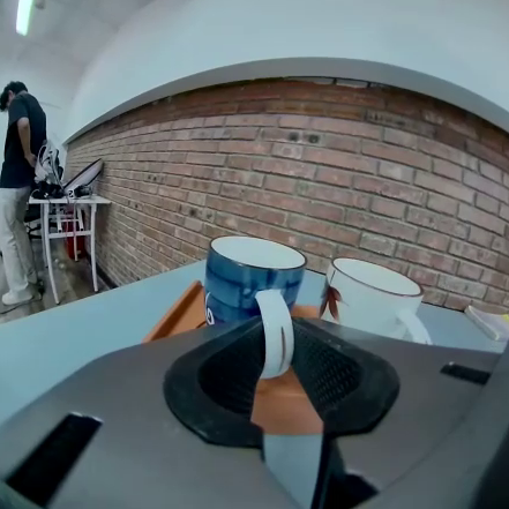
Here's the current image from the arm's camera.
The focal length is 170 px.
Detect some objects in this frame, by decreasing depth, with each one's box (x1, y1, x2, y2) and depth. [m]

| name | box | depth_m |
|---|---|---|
| white mug | [320, 257, 432, 344] | 0.100 |
| blue mug | [204, 237, 306, 379] | 0.090 |

